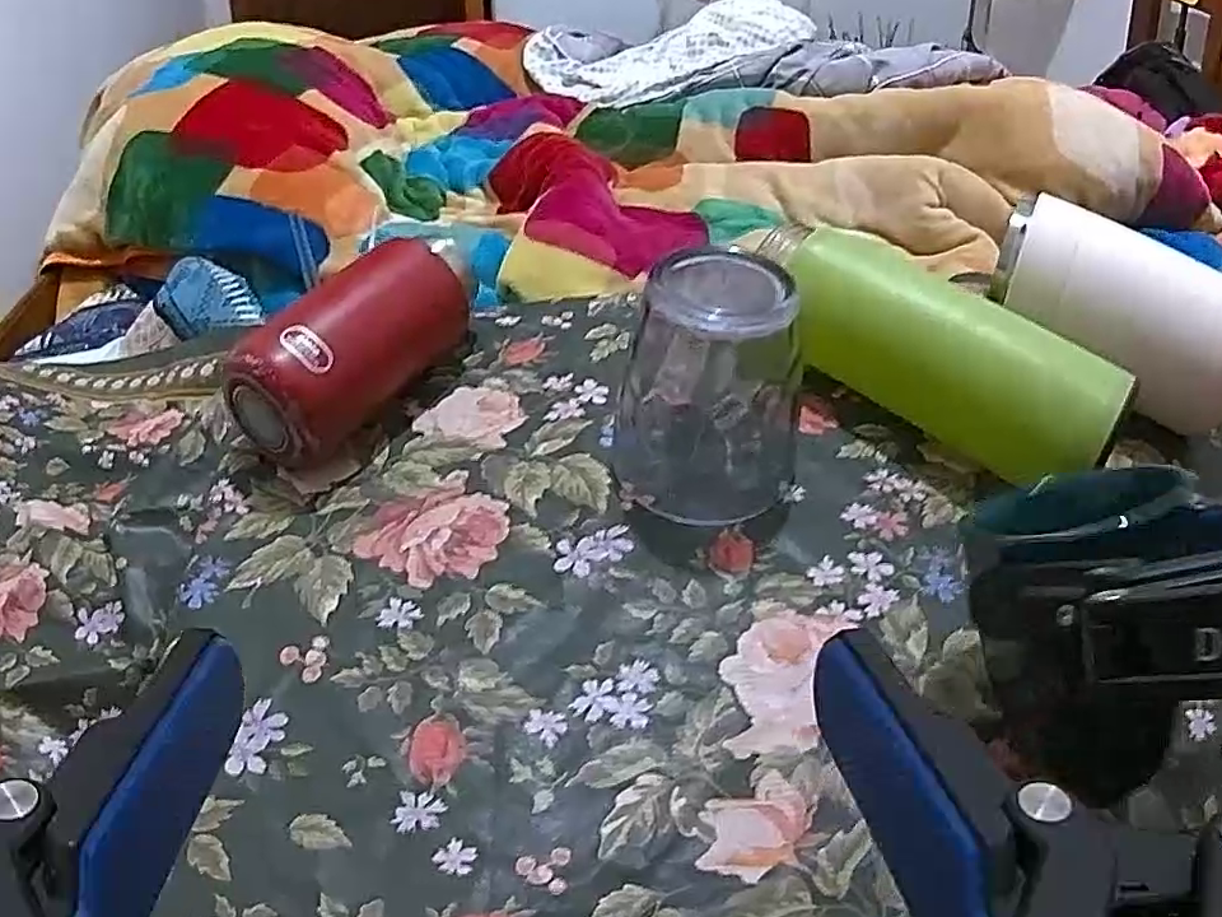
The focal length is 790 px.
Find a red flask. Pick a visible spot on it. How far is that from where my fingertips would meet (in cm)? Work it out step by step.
Where the fingertips would meet: at (528, 631), depth ≈ 13.1 cm
Red flask: at (304, 380), depth ≈ 29.1 cm
Ahead = object depth - fingertip depth = 29.1 - 13.1 = 16.0 cm
Right of the fingertips ≈ -8.5 cm
Down from the fingertips ≈ -5.3 cm
Total distance = sqrt(ahead^2 + right^2 + down^2) = sqrt(16.0^2 + (-8.5)^2 + (-5.3)^2) = 18.9 cm
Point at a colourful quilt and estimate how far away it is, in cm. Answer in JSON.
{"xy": [261, 149], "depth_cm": 66.6}
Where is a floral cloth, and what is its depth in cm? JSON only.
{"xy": [530, 879], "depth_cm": 19.0}
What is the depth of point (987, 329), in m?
0.27
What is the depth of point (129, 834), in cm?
7.1
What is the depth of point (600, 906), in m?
0.18
